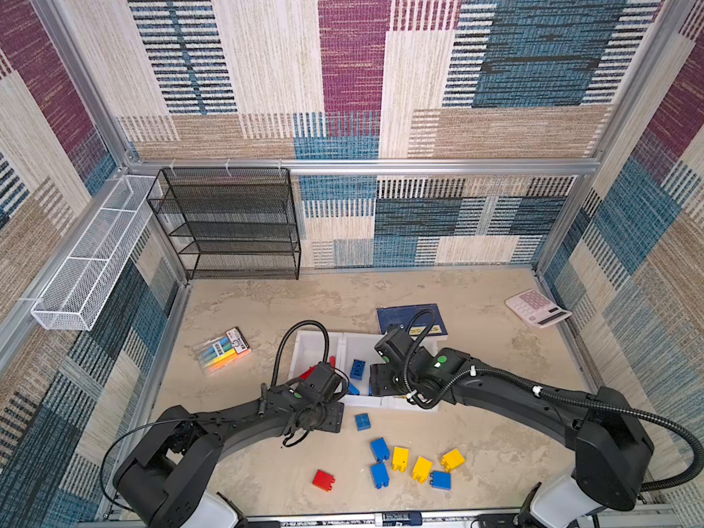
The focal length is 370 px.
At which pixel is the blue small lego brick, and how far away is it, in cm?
(363, 421), 89.3 cm
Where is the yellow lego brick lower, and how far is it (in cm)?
(422, 468), 81.5 cm
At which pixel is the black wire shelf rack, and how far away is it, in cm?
(219, 222), 111.2 cm
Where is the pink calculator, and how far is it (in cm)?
(542, 311), 108.8 cm
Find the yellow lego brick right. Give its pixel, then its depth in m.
(453, 460), 0.823 m
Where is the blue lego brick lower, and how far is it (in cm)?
(381, 478), 80.4 cm
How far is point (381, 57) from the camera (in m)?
0.779
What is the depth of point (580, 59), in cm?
79.3
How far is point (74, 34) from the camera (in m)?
0.742
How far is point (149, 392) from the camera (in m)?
1.013
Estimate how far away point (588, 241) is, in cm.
102.6
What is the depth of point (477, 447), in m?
0.868
